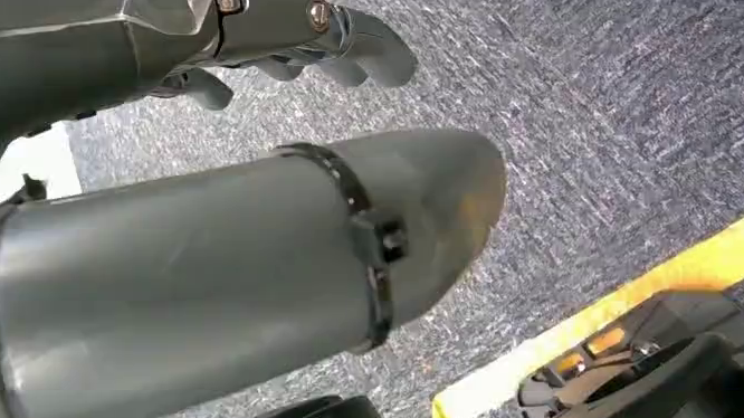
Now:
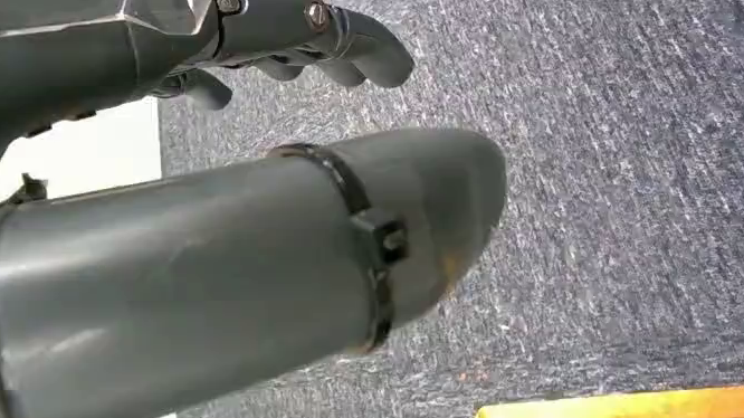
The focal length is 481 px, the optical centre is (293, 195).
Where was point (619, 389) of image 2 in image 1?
[527, 337]
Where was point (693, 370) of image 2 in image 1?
[568, 300]
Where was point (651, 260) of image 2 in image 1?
[513, 224]
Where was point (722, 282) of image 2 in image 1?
[562, 223]
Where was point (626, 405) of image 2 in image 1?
[535, 348]
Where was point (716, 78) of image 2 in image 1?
[506, 76]
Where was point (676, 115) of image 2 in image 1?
[490, 109]
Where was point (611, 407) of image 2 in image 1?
[525, 354]
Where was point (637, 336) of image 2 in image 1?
[523, 288]
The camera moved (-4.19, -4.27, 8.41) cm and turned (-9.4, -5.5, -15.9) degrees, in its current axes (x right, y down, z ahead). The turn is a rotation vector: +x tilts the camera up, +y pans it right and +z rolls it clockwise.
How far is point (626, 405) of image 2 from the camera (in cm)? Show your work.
In image 1: (535, 348)
Lens distortion: small
With the camera's turn undone = (535, 348) rotated by (9.4, 5.5, 15.9) degrees = (540, 337)
Disparity in x = 540 − 626 = -86 px
Pixels from centre = 540 − 293 = 247 px
Depth = (focal length × move right − pixels from centre × move ahead) ÷ disparity = (481 × (-4.19) − 247 × 8.41) ÷ (-86) = (-2015.39 − 2077.27) ÷ (-86) = -4092.66 ÷ (-86) = 47.6 cm
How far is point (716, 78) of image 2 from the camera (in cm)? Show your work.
In image 1: (506, 76)
Lens distortion: too large to triangulate
Estimated depth ≈ 44.8 cm
